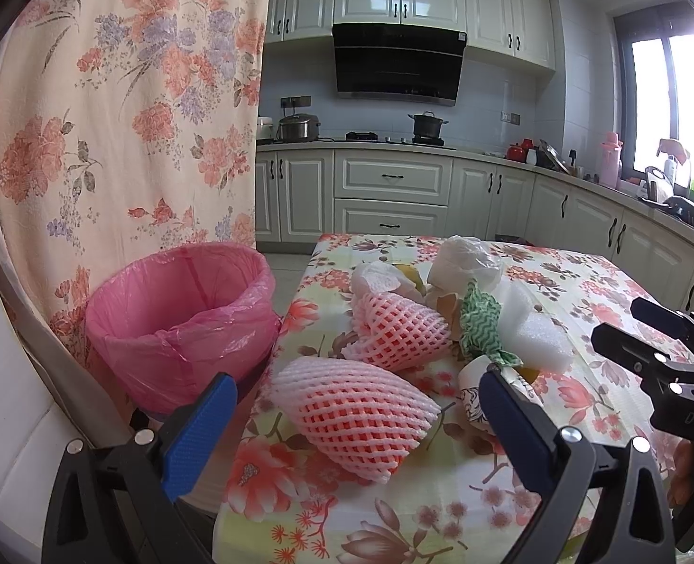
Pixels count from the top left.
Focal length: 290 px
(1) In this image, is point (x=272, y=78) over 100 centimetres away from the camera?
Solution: yes
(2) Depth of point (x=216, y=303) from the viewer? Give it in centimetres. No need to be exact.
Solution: 44 centimetres
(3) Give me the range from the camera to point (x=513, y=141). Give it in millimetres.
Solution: 1915 millimetres
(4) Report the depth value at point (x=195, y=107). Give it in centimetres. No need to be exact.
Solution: 45 centimetres
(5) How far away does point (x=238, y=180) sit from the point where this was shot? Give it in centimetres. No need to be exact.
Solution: 67 centimetres
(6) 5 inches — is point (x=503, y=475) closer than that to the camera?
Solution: no
